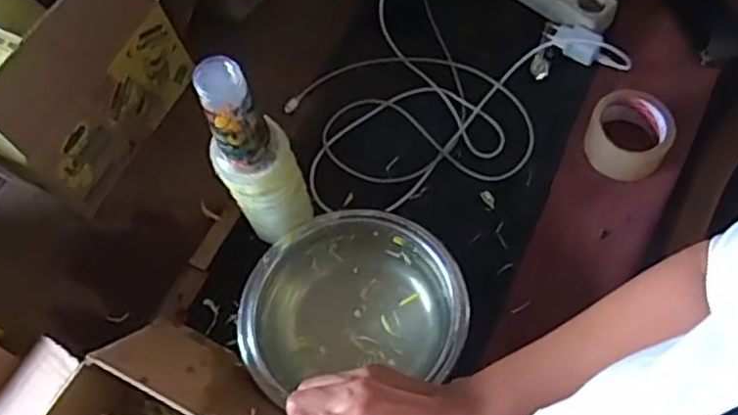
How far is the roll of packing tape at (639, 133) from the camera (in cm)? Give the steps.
Edge pixels: (628, 89), (628, 183)
Physical span ≈ 11.4 cm
Span in the image = 183 - 89 = 94 px
Focal length ≈ 680 px
Depth = focal length × physical span / span in the image = 680 × 11.4 / 94 = 82.5 cm
